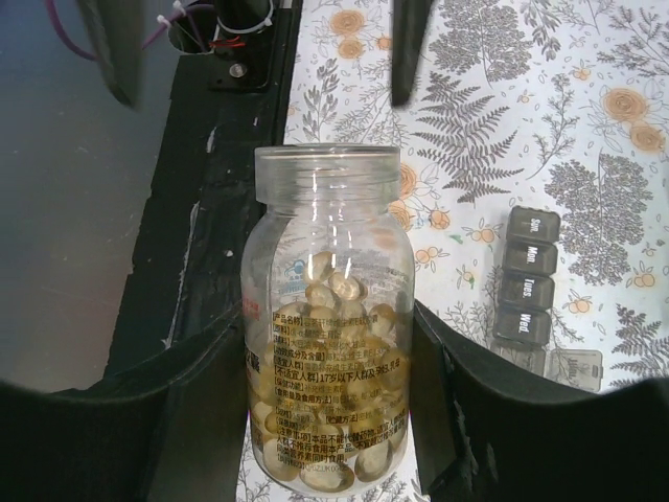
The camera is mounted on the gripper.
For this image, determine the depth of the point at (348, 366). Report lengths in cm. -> About 10.4 cm
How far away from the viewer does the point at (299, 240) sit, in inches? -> About 4.1 in
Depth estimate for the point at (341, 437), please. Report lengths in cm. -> About 10.8 cm
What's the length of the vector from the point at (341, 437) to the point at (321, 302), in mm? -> About 37 mm
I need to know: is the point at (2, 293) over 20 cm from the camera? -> Yes
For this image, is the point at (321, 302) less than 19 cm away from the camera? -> Yes
